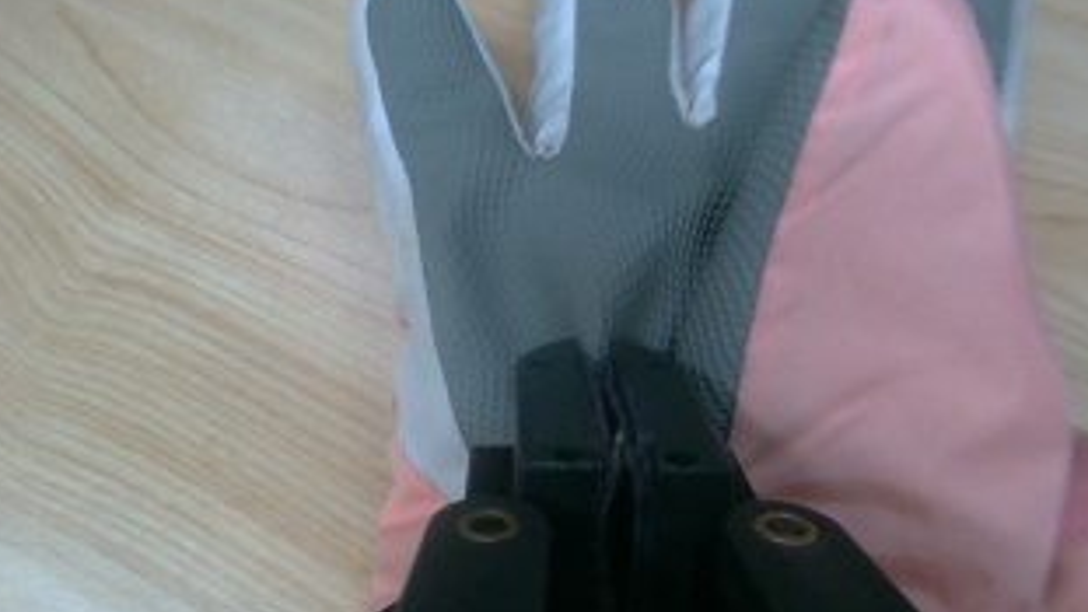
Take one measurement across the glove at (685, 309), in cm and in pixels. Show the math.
Actual size ~ 9.4 cm
Edge pixels: (400, 309), (1037, 309)
Size in the image = 1037 - 400 = 637 px
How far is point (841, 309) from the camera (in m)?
0.12
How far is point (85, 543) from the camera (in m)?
0.14
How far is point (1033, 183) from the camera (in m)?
0.15
